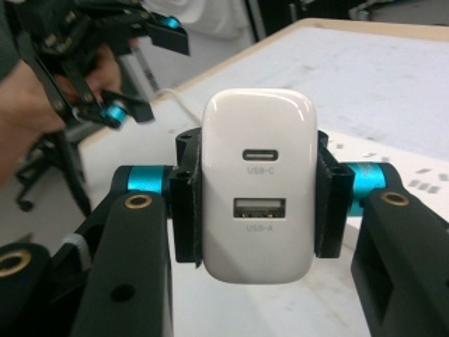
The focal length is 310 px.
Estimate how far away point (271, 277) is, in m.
0.095
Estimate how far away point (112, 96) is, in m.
0.235
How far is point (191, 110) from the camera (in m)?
0.496
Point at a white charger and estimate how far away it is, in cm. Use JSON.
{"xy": [260, 121], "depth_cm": 9.1}
